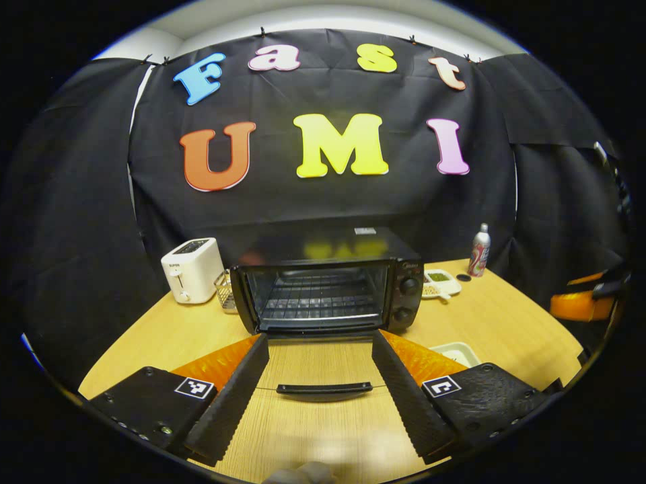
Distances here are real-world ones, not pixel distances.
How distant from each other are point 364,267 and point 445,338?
0.851ft

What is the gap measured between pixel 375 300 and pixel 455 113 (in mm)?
978

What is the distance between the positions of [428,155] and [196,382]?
0.954 metres

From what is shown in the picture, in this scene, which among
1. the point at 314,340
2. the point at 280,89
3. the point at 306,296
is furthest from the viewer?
the point at 280,89

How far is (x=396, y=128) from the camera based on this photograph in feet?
2.347

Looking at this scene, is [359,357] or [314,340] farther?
[314,340]

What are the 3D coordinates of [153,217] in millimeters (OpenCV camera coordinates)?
(-716, -124, 699)

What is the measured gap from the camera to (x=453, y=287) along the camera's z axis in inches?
19.99

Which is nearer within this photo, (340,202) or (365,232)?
(365,232)

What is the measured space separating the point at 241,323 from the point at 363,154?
29.55 inches

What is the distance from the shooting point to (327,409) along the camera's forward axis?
231 mm

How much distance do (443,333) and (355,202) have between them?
1.904ft

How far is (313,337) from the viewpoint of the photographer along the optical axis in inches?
15.02

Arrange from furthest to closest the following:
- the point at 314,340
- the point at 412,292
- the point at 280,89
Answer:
the point at 280,89
the point at 314,340
the point at 412,292

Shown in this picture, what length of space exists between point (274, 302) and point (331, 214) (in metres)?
0.444

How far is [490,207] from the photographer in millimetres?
772

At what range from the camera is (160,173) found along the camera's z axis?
0.655 metres

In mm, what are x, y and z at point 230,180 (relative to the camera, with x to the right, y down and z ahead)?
(-348, -265, 728)

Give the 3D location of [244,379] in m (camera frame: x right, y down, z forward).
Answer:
(-0.042, 0.083, 0.087)

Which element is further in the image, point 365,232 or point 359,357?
point 365,232

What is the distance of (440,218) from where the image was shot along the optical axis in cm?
79.6

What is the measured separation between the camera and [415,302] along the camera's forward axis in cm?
35.3

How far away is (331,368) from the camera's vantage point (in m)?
0.321
